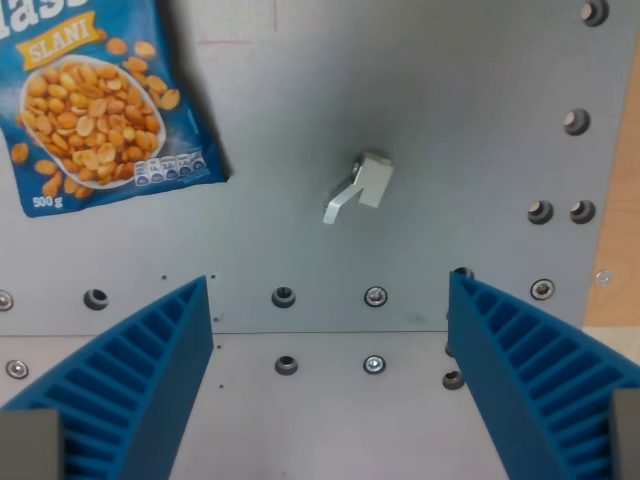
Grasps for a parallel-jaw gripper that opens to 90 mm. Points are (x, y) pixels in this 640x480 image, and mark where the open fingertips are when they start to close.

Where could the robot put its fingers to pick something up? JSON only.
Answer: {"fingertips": [[329, 168], [386, 209]]}

